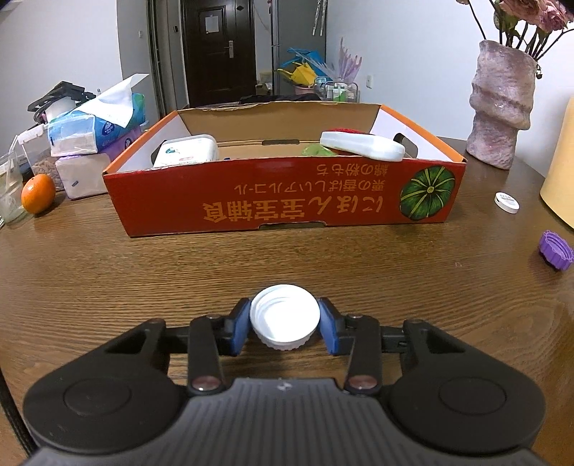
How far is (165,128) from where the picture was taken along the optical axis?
0.309m

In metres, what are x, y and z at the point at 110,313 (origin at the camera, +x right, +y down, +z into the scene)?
(-0.131, 0.056, 0.164)

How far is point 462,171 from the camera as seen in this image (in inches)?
7.97

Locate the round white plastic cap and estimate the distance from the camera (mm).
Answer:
(285,317), 142 mm

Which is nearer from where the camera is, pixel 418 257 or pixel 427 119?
pixel 418 257

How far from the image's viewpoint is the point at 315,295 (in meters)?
0.181

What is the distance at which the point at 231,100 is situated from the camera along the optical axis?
13.249 ft

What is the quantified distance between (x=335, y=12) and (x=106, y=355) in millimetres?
2757

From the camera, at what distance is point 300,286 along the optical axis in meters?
0.188

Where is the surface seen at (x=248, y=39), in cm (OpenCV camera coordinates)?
(-61.1, -319.2, 340.0)

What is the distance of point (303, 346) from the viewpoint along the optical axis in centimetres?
15.0

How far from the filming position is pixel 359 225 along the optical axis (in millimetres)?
238

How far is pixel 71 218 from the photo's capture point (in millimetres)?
264

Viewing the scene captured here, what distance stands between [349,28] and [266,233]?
217.1cm

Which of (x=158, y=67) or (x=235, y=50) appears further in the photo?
(x=235, y=50)

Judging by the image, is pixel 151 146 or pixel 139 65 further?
pixel 139 65

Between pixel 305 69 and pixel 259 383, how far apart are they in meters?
2.602

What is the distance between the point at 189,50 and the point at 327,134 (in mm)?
4521

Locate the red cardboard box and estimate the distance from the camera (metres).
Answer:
[287,206], 0.219 metres
